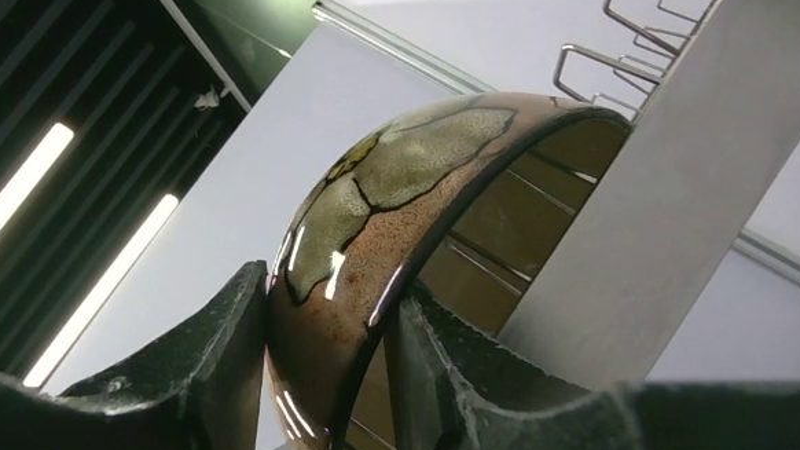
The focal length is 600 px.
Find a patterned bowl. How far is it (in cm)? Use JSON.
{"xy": [443, 207], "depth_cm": 11.7}
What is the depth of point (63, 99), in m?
2.15
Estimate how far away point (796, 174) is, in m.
0.66
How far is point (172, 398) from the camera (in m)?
0.07
